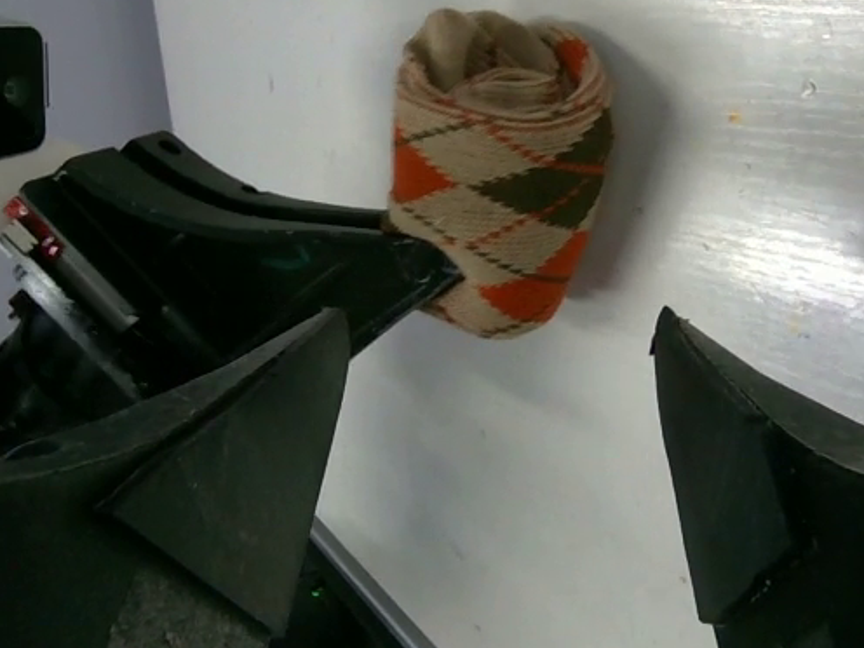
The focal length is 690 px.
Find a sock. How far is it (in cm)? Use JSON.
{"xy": [502, 140], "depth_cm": 17.9}
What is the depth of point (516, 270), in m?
0.20
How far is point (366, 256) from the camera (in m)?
0.22
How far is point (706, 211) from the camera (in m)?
0.19
